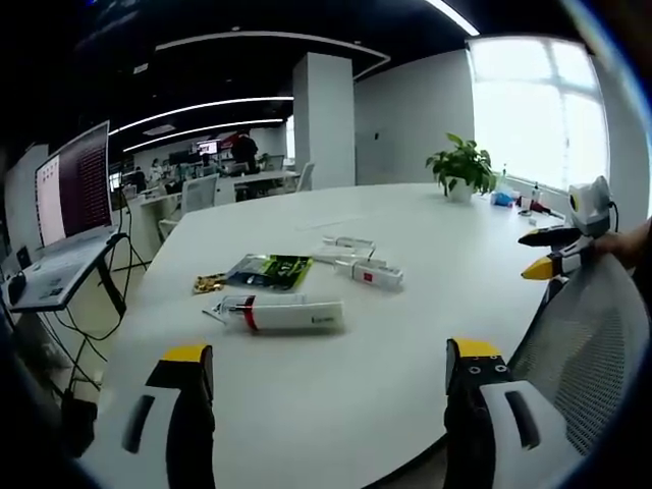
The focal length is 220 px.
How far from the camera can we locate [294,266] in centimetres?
42.1

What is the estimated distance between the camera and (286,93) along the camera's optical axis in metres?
4.184

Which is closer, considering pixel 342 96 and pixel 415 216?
pixel 415 216

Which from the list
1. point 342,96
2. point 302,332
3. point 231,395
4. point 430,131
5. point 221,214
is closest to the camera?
point 231,395

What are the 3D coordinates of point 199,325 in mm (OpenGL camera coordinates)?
(-198, -123, -267)

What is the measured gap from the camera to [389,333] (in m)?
0.257

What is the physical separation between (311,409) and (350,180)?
330.9 cm

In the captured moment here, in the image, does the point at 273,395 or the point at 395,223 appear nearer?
the point at 273,395

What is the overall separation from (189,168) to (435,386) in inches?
230.70

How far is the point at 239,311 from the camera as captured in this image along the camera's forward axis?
0.264 metres

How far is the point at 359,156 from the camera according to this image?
3867 millimetres

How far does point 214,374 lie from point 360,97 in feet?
14.808

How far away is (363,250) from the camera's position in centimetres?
42.0

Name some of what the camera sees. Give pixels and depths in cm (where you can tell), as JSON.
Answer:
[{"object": "potted plant", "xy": [459, 168], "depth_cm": 85.3}, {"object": "white table", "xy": [427, 255], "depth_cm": 45.4}, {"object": "green sachet", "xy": [267, 270], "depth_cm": 40.8}, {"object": "red band", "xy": [250, 313]}, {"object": "laptop", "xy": [65, 215]}]

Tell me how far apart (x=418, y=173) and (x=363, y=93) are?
80.86 inches

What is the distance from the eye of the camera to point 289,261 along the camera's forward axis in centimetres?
44.0

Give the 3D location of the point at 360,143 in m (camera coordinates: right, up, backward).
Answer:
(0.574, 1.924, -3.764)

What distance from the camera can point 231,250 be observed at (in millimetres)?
514
